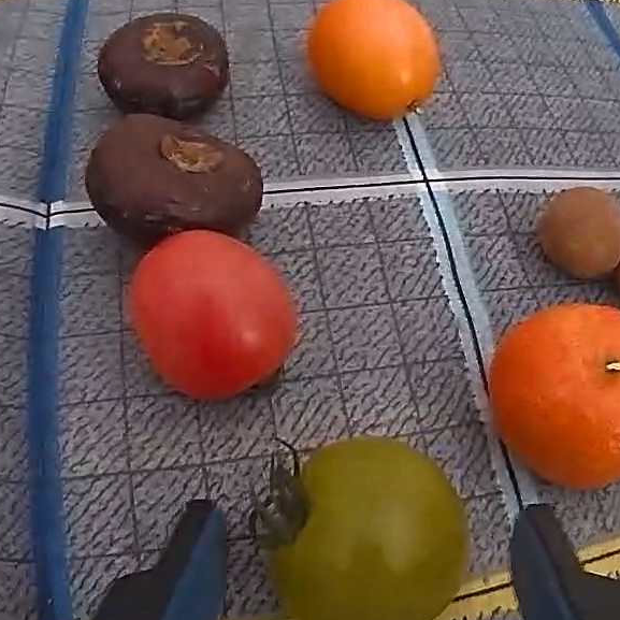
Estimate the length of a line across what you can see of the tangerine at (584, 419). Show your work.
Physical span ≈ 3.9 cm
Opposite edges: (556, 305), (601, 485)
Span in pixels = √((601 - 556)² + (485 - 305)²) = 186 px
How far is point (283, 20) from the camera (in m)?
0.206
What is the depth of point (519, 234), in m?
0.179
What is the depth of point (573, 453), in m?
0.126
